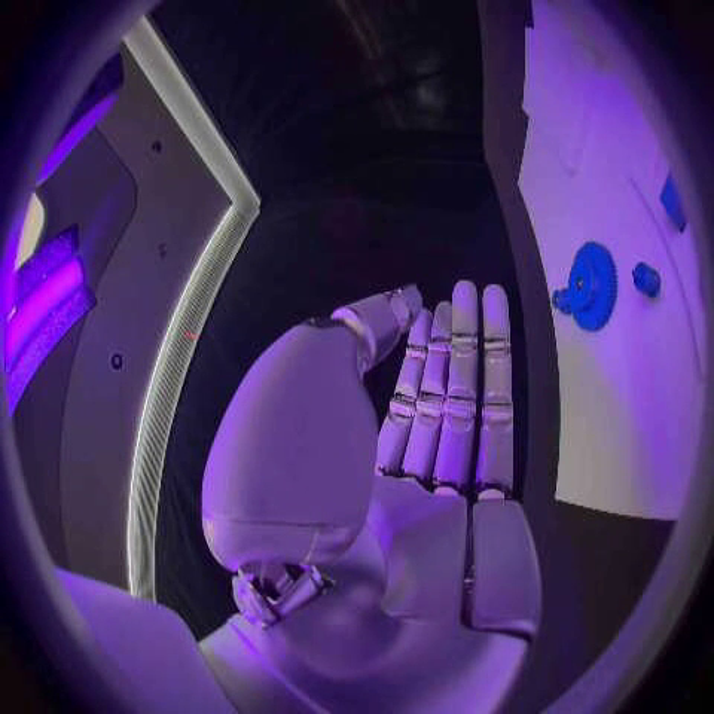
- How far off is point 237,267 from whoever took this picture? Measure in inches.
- The range from the camera to point 237,267 is 44.1 inches.
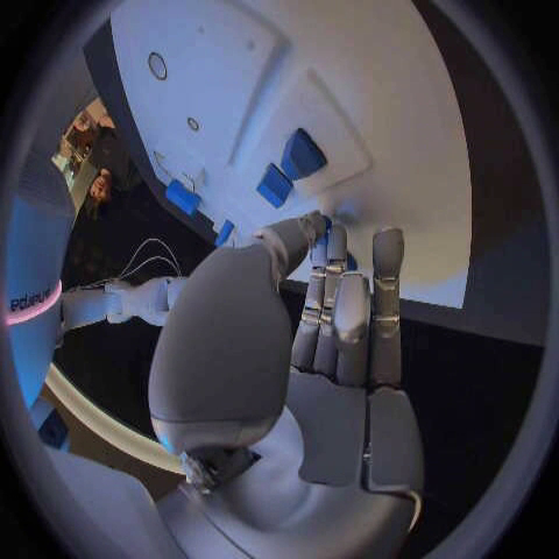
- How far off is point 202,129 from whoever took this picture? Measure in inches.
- The range from the camera to point 202,129 is 4.0 inches.
